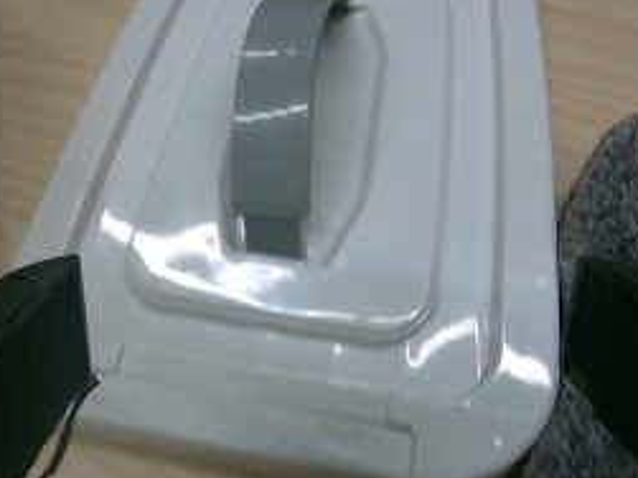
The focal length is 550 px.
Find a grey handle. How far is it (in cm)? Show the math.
Location: (283, 115)
Edges: (236, 112), (311, 125)
Apparent size = √((311 − 236)² + (125 − 112)²) = 76 px
Physical size ≈ 2.3 cm
Distance from the camera = focal length × physical size ÷ apparent size = 550 × 2.3 ÷ 76 = 16.6 cm
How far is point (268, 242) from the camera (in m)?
0.17
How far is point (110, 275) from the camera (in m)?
0.18
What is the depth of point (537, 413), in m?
0.14
